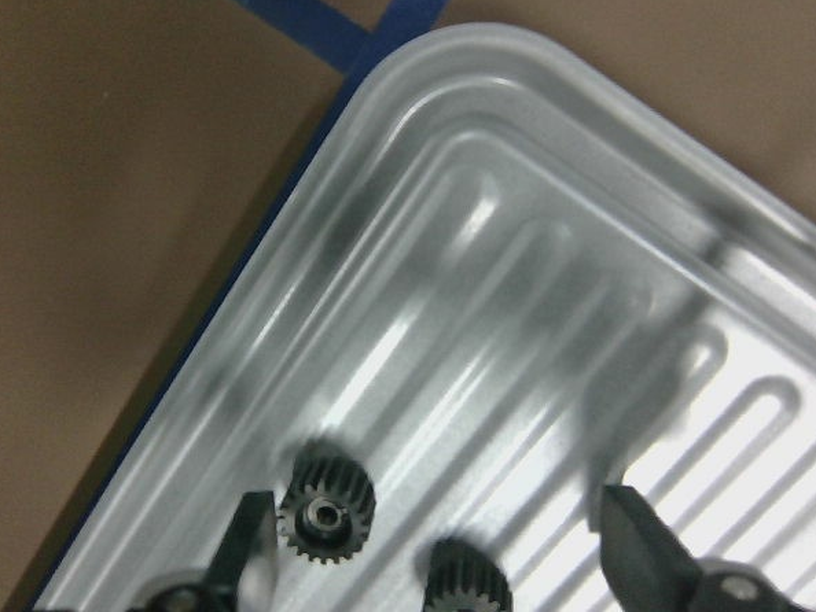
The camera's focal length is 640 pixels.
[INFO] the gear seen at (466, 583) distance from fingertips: 1.9 centimeters.
